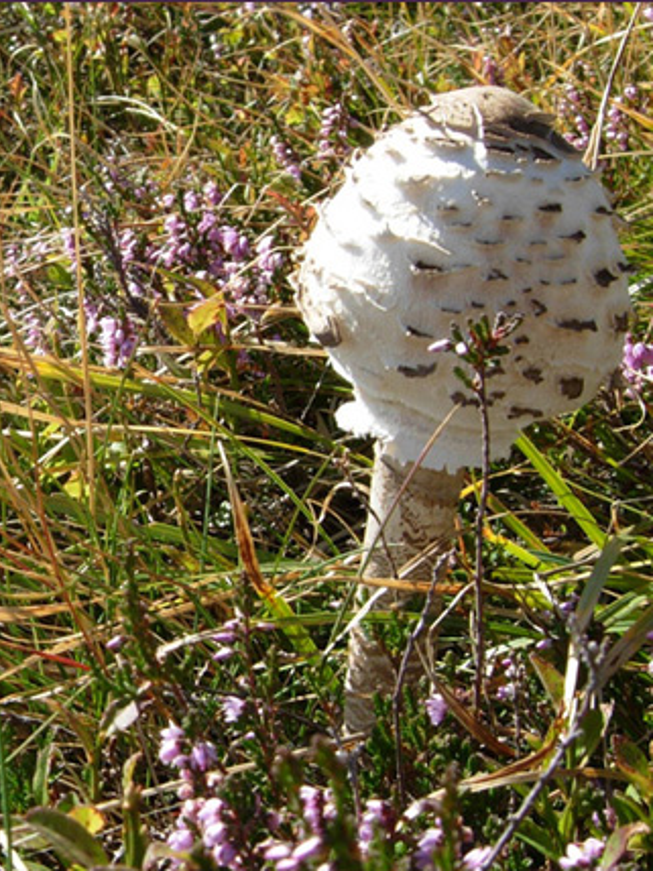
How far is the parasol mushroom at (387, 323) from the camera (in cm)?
65.7
